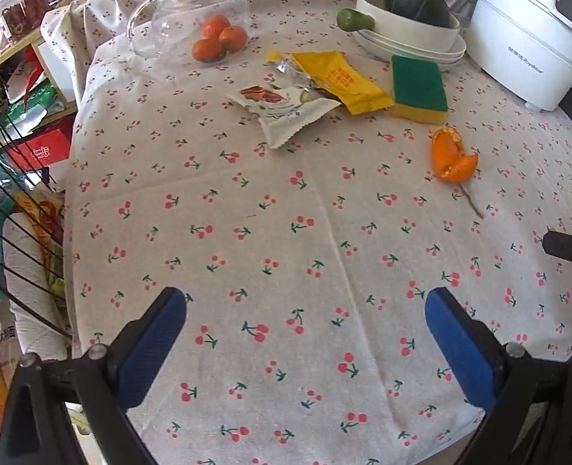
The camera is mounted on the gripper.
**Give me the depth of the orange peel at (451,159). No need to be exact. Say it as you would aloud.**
twenty-three centimetres

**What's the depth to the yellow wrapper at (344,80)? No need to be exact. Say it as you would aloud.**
twenty-eight centimetres

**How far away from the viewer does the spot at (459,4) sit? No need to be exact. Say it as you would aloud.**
thirty-seven centimetres

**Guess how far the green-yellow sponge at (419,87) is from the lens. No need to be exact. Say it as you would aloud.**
twenty-six centimetres

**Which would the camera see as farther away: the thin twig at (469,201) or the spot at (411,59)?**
the spot at (411,59)

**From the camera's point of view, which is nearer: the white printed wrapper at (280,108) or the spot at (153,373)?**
the spot at (153,373)

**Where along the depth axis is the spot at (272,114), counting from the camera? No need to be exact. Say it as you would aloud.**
twenty-five centimetres

